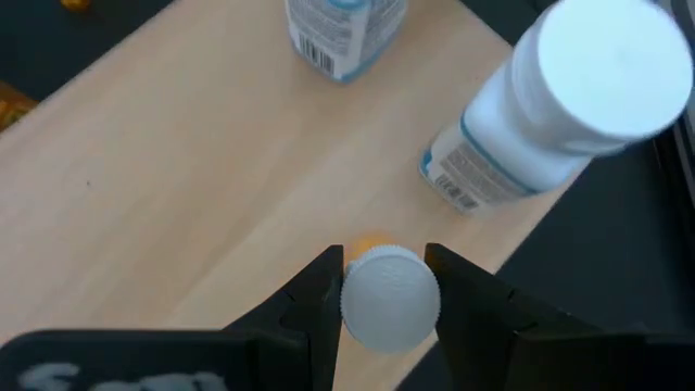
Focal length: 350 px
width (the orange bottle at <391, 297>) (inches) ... 1.0
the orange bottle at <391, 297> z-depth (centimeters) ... 8.8
